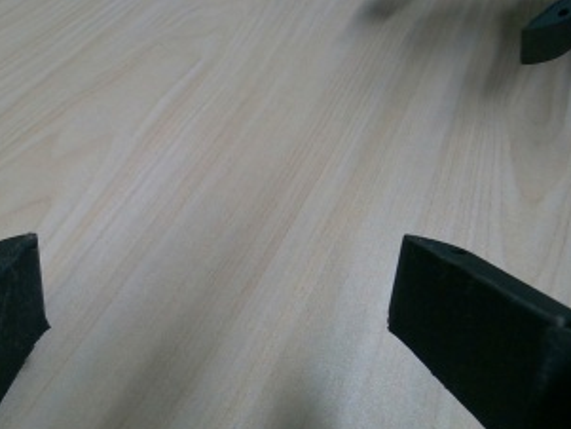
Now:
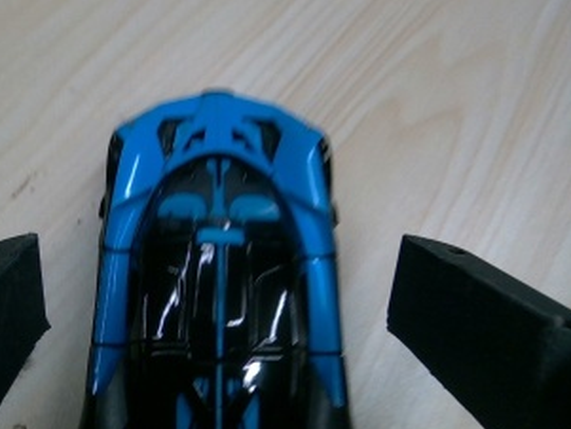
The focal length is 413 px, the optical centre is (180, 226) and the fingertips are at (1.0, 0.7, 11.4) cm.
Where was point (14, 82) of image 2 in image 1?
out of view
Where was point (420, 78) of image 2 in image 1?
[28, 170]
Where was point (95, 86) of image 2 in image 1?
out of view
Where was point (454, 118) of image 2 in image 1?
[45, 204]
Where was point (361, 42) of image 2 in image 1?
out of view
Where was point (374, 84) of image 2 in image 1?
out of view
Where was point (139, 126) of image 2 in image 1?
out of view
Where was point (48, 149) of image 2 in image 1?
out of view
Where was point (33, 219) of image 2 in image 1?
out of view
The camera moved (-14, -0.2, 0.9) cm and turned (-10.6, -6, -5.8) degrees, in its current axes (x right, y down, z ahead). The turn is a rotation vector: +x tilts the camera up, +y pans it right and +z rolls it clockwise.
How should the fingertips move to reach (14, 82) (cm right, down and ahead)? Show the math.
Same point in image 1: out of view, so can't triangulate
Depth by eye ≈ 17.6 cm
Right of the camera = (x − centre x) × depth ÷ focal length = (14 − 180) × 17.6 ÷ 413 = -7.1 cm
Down from the camera = (y − centre y) × depth ÷ focal length = (82 − 226) × 17.6 ÷ 413 = -6.1 cm
From the fingertips = (right, down, depth) − fingertips = (-7.1, -6.1, 17.6) − (1.0, 0.7, 11.4) = (-8.1, -6.8, 6.2) cm
Between the fingers? no
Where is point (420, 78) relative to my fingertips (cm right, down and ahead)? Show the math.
Same point in image 1: (28, 170)
Lens distortion: small
Corrected for the turn = (28, 170) rotated by (10.6, 6, 5.8) degrees = (80, 79)
Disparity in x = 80 − 420 = -340 px
Pixels from centre = 80 − 180 = -100 px
Depth = (focal length × move right − pixels from centre × move ahead) ÷ disparity = (413 × (-14) − (-100) × 0.9) ÷ (-340) = (-5782 − (-90)) ÷ (-340) = -5692 ÷ (-340) = 16.7 cm
Right of the camera = (x − centre x) × depth ÷ focal length = (420 − 180) × 16.7 ÷ 413 = 9.7 cm
Down from the camera = (y − centre y) × depth ÷ focal length = (78 − 226) × 16.7 ÷ 413 = -6.0 cm
From the fingertips = (right, down, depth) − fingertips = (9.7, -6.0, 16.7) − (1.0, 0.7, 11.4) = (8.7, -6.7, 5.3) cm
Between the fingers? no
